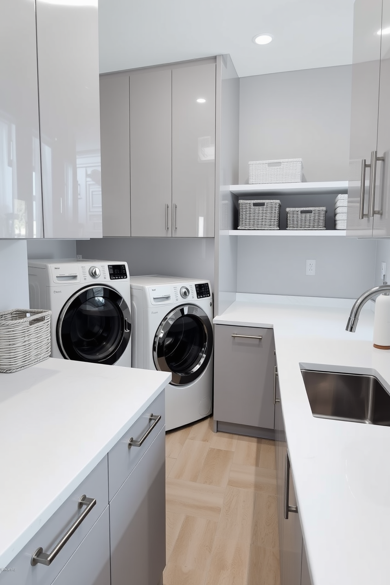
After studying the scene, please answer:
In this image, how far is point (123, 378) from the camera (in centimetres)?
128

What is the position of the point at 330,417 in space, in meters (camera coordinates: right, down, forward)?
(0.53, 0.49, 1.46)

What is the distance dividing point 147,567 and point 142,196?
85.5 inches

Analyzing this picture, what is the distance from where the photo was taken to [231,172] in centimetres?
278

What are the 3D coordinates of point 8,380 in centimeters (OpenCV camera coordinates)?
(-61, 29, 123)

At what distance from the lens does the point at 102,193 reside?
280cm

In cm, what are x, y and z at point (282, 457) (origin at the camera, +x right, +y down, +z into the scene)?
(33, 62, 143)

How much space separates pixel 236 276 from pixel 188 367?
35.4 inches

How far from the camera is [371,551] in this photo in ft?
1.93

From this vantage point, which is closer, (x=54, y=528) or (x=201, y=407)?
(x=54, y=528)

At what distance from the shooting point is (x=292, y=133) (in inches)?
113

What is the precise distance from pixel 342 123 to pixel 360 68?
1.47 metres

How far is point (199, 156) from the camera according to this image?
2520 millimetres

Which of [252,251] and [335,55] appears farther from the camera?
[252,251]

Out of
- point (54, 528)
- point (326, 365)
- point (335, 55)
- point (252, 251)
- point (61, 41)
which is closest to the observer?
point (54, 528)

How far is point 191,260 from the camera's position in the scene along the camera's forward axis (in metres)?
2.98

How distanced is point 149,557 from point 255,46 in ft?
8.89

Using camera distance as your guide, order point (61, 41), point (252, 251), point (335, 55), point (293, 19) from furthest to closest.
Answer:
point (252, 251) → point (335, 55) → point (293, 19) → point (61, 41)

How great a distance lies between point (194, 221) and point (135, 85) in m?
1.04

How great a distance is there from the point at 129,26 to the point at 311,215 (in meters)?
1.56

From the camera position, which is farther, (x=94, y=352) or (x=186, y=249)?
(x=186, y=249)

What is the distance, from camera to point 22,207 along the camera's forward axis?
103 centimetres

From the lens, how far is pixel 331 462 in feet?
2.76
